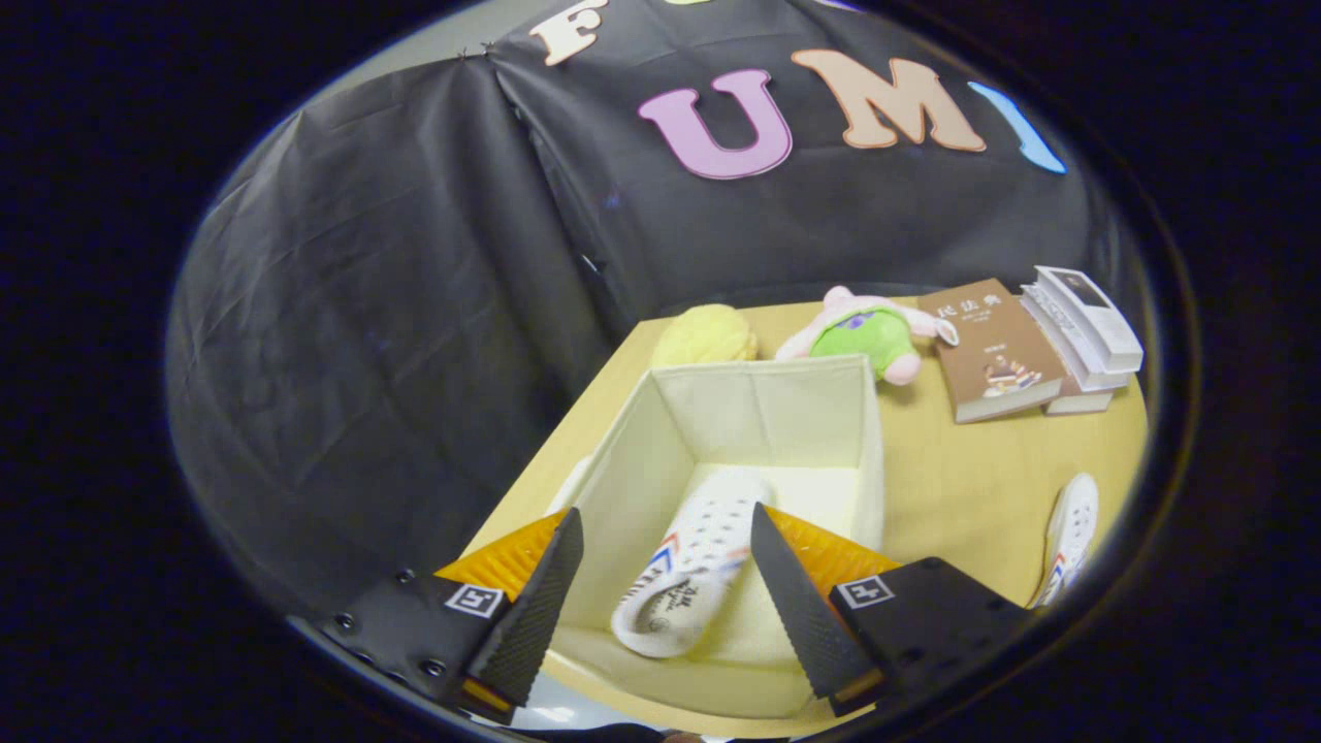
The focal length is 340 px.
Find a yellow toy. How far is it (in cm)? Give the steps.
Position in the image: (708, 336)
Endpoints: (661, 337), (751, 330)
Size in the image = sqrt((751 - 661)^2 + (337 - 330)^2) = 90 px
Real size: about 13.1 cm
Depth = focal length * real size / size in the image = 340 * 13.1 / 90 = 49.5 cm
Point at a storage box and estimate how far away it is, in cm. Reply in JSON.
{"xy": [777, 416], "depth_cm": 28.6}
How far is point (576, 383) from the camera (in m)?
0.84
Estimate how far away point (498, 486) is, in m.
0.66
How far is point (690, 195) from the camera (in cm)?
67.2
